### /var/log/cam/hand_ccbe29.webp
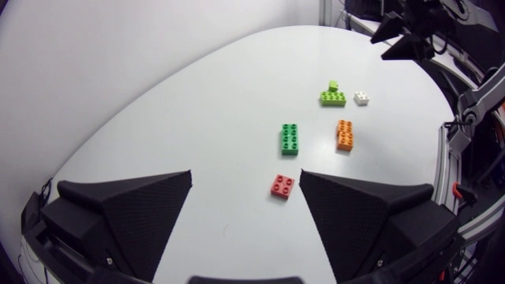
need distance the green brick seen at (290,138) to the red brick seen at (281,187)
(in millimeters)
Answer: Estimated: 101 millimetres.
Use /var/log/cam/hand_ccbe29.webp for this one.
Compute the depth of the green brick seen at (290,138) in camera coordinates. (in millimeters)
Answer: Roughly 336 millimetres.
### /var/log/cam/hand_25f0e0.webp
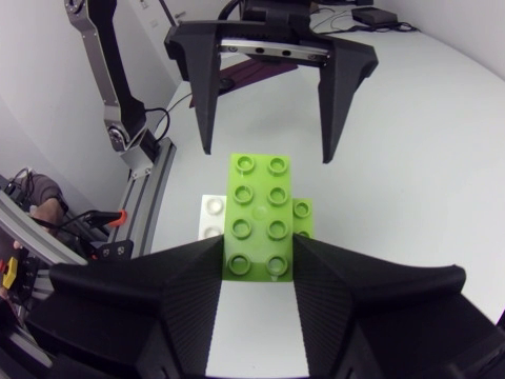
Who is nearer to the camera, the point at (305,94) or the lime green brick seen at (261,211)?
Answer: Closer: the lime green brick seen at (261,211)
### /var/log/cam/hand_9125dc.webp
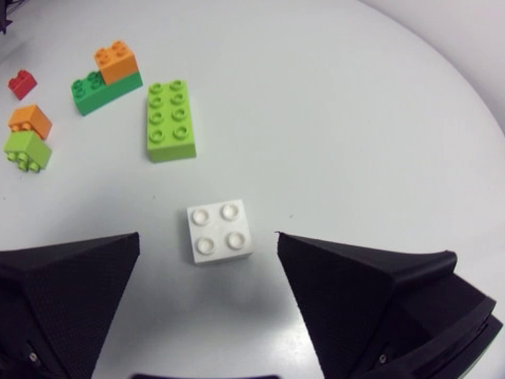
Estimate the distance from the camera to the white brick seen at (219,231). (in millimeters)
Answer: Looks like 126 millimetres.
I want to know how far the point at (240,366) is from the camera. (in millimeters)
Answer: Maybe 112 millimetres.
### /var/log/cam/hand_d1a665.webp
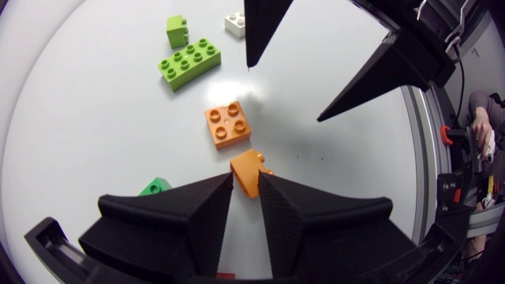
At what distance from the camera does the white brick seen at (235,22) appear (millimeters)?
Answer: 196 millimetres, roughly.
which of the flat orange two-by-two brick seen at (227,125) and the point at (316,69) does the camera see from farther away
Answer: The point at (316,69) is the more distant one.
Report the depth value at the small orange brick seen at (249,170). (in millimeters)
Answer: Roughly 130 millimetres.
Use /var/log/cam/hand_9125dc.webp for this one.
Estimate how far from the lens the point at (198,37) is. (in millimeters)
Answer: Close to 228 millimetres.
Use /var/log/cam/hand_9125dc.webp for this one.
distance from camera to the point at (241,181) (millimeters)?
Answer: Roughly 160 millimetres.
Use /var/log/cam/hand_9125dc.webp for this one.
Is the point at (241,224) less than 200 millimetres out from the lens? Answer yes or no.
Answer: Yes.
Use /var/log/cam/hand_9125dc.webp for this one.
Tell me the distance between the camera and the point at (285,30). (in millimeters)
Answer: It's roughly 254 millimetres from the lens.
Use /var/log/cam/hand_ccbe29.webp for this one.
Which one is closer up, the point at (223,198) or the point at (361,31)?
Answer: It's the point at (223,198).
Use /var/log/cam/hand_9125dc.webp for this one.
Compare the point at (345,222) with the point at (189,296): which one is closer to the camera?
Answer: That would be the point at (189,296).
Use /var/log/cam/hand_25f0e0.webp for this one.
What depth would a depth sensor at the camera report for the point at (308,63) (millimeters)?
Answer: It's 165 millimetres away.
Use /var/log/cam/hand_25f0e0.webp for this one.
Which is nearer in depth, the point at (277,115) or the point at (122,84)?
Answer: It's the point at (122,84).
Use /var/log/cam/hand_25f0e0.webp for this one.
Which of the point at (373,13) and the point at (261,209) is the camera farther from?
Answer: The point at (373,13) is farther.
